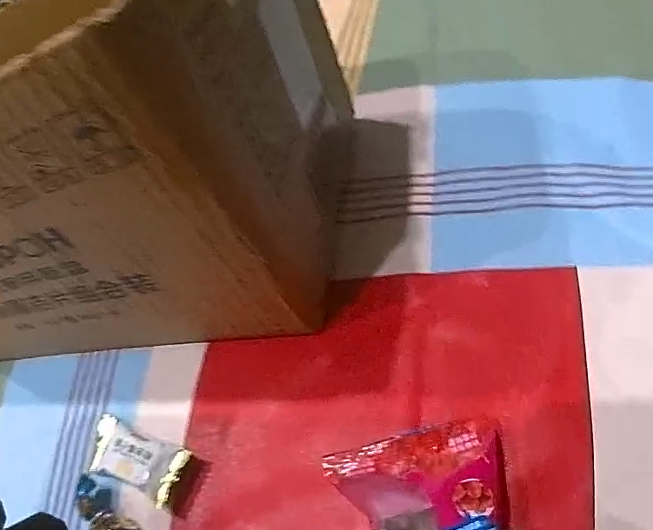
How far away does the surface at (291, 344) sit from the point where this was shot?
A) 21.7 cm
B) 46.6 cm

A

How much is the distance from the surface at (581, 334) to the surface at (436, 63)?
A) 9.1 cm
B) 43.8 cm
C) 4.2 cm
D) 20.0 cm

D

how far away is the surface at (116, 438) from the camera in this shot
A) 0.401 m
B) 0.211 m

B

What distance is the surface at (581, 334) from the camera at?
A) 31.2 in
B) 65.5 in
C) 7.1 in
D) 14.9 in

C

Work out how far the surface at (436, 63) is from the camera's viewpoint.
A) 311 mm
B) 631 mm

A

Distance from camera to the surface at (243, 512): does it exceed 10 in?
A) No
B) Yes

A

